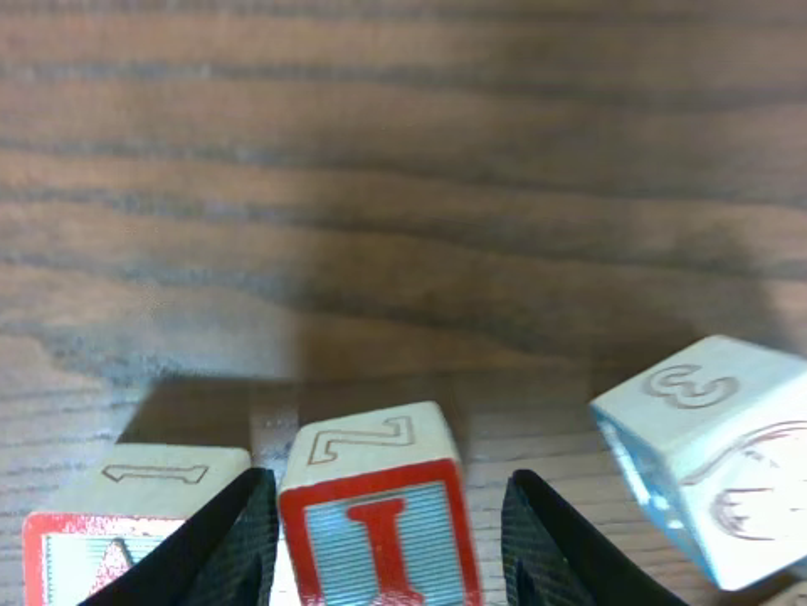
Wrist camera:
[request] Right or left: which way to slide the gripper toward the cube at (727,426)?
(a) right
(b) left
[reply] a
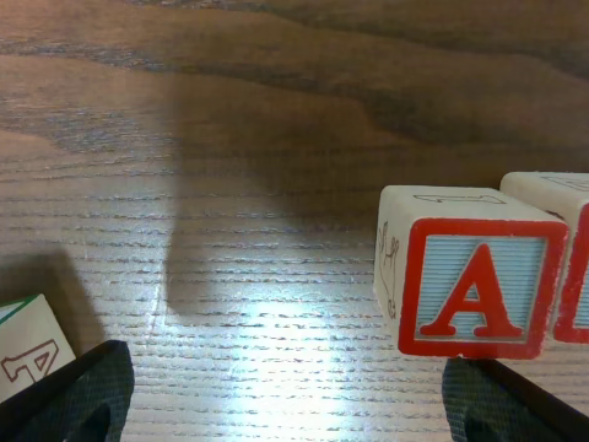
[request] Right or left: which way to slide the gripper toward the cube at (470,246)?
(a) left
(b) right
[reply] b
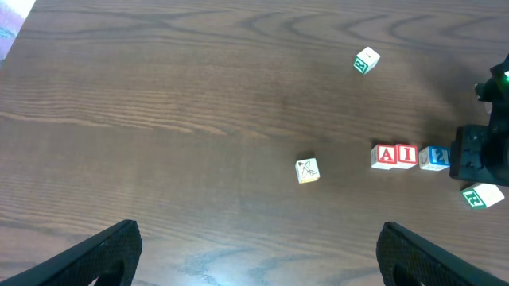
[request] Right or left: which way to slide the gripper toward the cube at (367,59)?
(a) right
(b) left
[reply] a
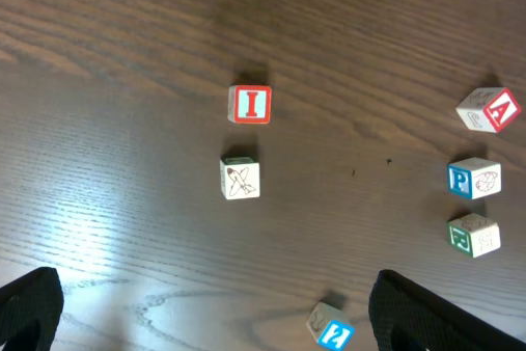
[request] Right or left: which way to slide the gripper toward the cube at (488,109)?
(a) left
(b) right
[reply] b
